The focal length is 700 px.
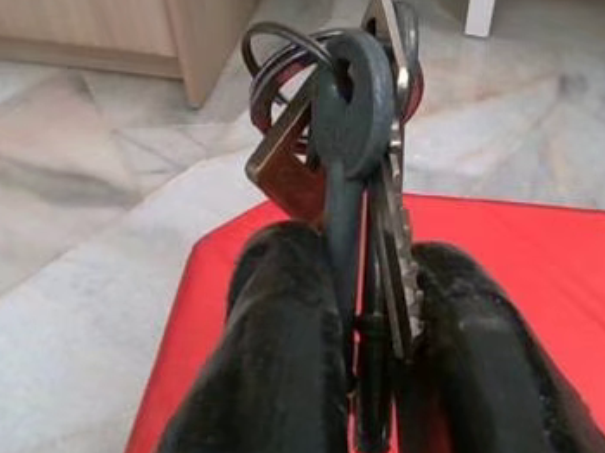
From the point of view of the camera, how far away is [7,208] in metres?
0.877

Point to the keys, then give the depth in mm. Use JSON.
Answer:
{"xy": [346, 108], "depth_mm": 91}

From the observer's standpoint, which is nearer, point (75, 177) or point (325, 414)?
point (325, 414)

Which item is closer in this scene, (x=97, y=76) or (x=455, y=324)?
(x=455, y=324)

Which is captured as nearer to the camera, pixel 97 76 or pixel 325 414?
pixel 325 414

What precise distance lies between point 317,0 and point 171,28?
35.3cm

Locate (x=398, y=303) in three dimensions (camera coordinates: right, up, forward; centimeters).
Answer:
(1.1, -0.9, 7.9)

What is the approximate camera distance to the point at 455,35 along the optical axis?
42.66 inches

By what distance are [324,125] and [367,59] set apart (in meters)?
0.012

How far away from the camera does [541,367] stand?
65 mm

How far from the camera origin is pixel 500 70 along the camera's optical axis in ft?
3.367

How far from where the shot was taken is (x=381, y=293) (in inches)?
3.37

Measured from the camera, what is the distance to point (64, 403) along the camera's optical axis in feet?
2.339

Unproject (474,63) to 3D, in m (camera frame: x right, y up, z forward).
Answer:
(0.256, 0.246, 1.036)

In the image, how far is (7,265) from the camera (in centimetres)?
82.2

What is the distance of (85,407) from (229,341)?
0.700 m

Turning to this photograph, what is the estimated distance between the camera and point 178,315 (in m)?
0.261

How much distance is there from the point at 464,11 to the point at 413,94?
3.646ft
